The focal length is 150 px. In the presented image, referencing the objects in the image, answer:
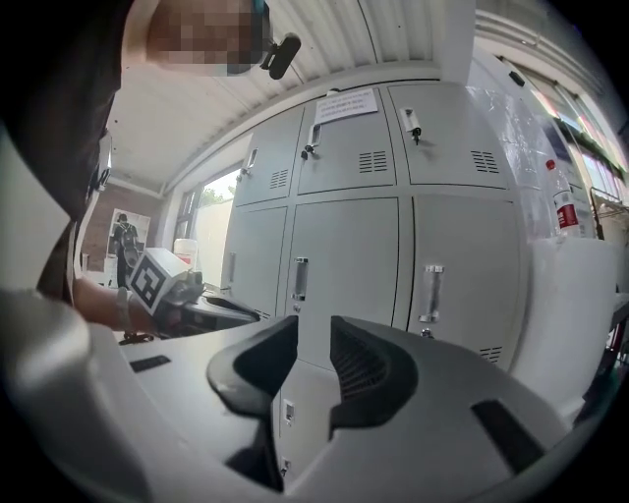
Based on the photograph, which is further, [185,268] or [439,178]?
[439,178]

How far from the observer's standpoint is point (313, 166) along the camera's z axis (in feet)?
1.325

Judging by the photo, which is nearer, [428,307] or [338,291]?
[428,307]

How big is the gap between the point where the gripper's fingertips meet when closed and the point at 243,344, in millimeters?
56

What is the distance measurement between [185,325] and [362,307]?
0.316 metres

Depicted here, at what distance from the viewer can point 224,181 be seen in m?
2.160

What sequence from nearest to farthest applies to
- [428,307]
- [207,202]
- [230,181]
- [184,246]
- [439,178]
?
[428,307] → [439,178] → [184,246] → [230,181] → [207,202]

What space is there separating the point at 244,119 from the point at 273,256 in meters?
1.929

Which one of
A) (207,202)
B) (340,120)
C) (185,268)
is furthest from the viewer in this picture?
(207,202)

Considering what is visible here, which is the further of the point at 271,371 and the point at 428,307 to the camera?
the point at 428,307

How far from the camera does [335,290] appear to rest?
0.328 meters

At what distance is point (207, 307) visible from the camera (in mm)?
172

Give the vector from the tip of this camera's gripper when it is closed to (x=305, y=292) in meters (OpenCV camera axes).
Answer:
(-0.014, 0.060, 0.253)

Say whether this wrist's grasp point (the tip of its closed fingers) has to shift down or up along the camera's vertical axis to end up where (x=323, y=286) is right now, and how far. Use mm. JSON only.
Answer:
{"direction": "down", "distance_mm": 40}

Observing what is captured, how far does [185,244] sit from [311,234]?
165.5cm

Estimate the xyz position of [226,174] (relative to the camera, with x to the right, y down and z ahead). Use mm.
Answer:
(-1442, -1204, 2108)

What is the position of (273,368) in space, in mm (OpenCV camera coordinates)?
(-24, 73, 72)

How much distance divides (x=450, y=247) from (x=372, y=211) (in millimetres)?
179

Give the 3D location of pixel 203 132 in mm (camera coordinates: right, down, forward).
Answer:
(-1609, -1688, 1544)

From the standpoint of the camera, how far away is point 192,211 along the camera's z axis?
2.588m

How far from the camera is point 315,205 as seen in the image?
38.0 centimetres

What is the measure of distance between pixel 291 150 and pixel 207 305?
1.649 feet

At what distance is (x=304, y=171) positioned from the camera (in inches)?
16.36

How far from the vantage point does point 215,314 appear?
0.544ft

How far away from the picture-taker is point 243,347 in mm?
56

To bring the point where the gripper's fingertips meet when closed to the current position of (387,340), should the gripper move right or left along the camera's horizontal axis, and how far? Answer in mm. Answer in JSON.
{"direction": "right", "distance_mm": 42}

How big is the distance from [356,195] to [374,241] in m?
0.120
